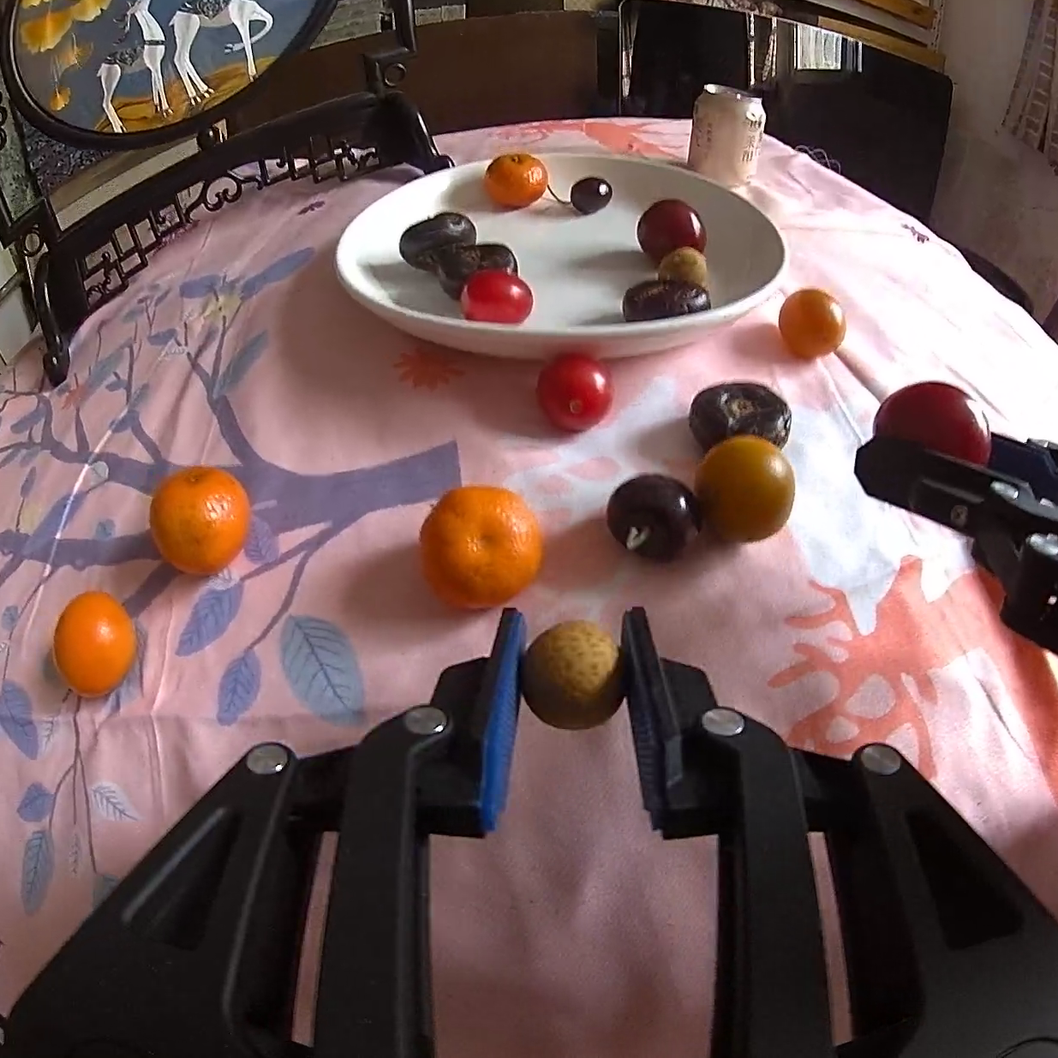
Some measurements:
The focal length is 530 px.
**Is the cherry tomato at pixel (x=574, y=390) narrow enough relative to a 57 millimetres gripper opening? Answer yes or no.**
Yes

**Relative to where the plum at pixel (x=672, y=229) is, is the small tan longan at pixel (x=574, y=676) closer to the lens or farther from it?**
Closer

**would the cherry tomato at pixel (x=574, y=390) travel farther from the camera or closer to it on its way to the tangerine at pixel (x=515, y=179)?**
Farther

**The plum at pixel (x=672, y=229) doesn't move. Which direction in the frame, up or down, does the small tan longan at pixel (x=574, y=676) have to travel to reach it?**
Up

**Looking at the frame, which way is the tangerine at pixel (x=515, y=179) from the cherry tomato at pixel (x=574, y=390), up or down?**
Up

